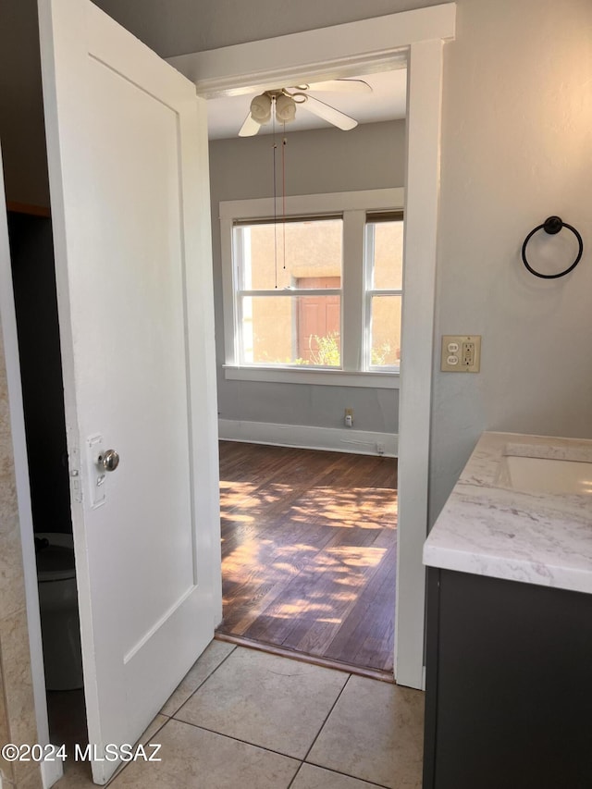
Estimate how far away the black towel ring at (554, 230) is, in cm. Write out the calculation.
Edges: (552, 215), (552, 280)
Actual span: about 18.4 cm
Span in pixels = 280 - 215 = 65 px
Focal length: about 570 px
Distance = focal length * actual span / span in pixels = 570 * 18.4 / 65 = 161.4 cm
